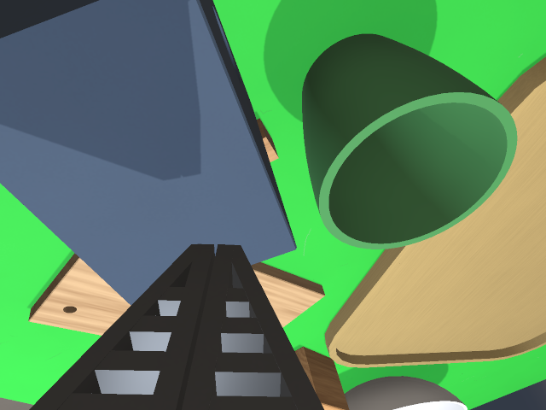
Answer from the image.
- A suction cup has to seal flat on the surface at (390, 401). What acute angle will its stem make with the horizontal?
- 26°
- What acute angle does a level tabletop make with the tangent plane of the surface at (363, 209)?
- 83°
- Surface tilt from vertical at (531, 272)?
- 90°
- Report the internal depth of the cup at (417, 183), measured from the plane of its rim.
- 6.0 centimeters
